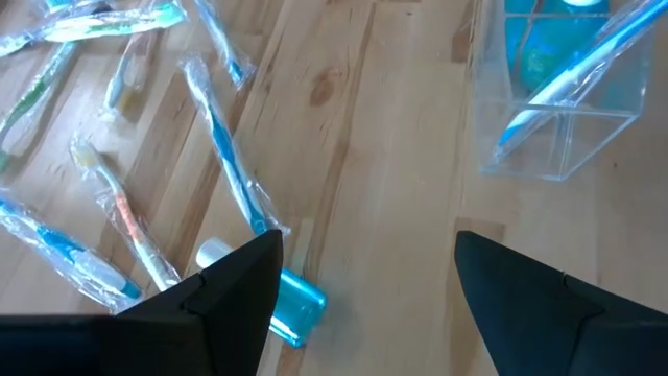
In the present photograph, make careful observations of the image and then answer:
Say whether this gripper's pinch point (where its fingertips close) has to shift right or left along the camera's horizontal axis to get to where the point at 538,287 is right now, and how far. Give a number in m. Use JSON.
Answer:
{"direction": "right", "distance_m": 0.030}

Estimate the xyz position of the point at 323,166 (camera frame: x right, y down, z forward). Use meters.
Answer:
(-0.010, -0.018, 0.261)

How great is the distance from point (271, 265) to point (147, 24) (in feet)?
1.131

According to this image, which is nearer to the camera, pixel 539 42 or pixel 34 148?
pixel 539 42

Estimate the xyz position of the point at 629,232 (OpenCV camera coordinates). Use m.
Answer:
(0.181, 0.026, 0.205)

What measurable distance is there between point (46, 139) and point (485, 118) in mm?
405

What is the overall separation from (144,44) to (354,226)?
0.974 ft

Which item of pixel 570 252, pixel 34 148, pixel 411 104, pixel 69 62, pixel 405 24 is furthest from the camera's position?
pixel 69 62

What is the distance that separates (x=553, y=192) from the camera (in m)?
0.222

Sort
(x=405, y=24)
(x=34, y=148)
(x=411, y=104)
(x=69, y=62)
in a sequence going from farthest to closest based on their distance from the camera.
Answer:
(x=69, y=62) → (x=34, y=148) → (x=405, y=24) → (x=411, y=104)

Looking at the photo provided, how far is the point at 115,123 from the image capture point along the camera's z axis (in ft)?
1.048

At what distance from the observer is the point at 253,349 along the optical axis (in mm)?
83

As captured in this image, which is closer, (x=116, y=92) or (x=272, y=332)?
(x=272, y=332)

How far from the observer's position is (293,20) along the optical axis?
1.061 feet

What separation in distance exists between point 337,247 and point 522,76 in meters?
0.179

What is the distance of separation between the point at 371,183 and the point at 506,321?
17.6cm

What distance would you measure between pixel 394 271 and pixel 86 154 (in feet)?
0.976

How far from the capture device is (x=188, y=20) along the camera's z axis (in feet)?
1.154

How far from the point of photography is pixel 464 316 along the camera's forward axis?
0.678ft

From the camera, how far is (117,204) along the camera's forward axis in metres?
0.282

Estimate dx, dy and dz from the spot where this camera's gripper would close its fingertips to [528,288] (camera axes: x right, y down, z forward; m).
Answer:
(0.030, 0.001, -0.041)

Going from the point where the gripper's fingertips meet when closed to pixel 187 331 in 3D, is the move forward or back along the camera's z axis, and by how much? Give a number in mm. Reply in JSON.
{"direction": "back", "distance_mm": 55}

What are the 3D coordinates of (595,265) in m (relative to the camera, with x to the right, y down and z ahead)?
(0.158, 0.046, 0.203)

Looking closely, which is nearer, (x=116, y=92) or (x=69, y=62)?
(x=116, y=92)

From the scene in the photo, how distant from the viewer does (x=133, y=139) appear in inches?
12.14

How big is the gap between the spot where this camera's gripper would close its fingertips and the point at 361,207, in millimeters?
135

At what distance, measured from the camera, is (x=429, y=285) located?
21.7 centimetres
